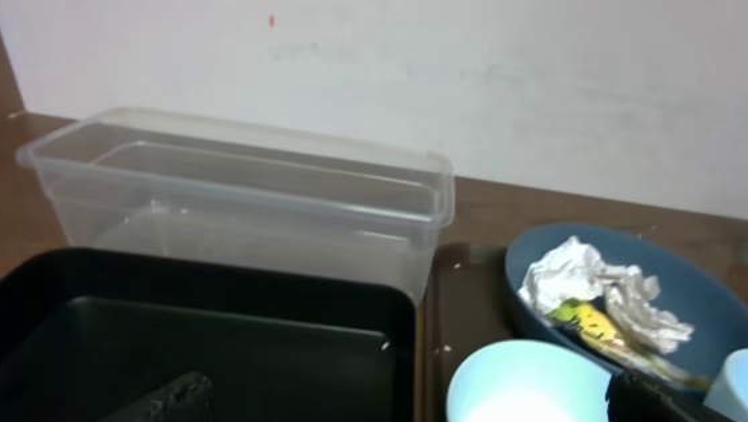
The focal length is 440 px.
(1) On which side, left or right, of the fingers is the black tray at (180, 333)?
Solution: Left
(2) Determine if the plate at (727, 314) is positioned left of the end effector. Reply YES or NO.
Solution: NO
(3) Tell me the along-axis distance from the gripper's tips to the plate at (727, 314).
Solution: 8.8 in
